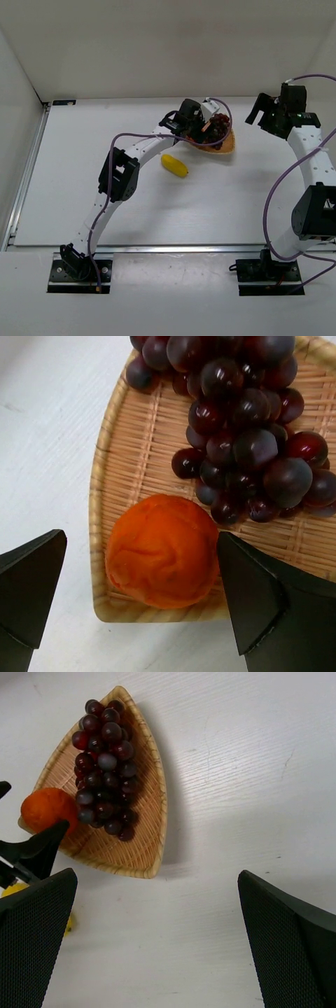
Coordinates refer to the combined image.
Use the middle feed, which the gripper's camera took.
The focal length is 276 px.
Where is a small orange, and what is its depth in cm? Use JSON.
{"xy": [161, 550], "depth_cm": 13.3}
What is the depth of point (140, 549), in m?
0.136
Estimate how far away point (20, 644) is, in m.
0.101
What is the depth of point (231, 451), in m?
0.136
